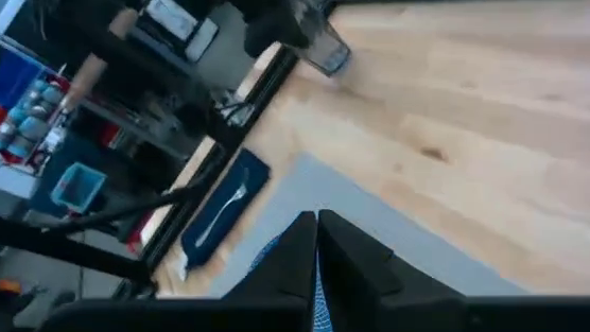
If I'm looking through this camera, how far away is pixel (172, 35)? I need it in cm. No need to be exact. ~405 cm
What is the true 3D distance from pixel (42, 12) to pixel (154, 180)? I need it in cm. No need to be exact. ~238 cm
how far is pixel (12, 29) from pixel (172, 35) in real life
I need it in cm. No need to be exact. ~166 cm
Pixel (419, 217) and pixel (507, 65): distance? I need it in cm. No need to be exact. ~20 cm
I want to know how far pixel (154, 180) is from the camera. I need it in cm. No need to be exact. ~270 cm
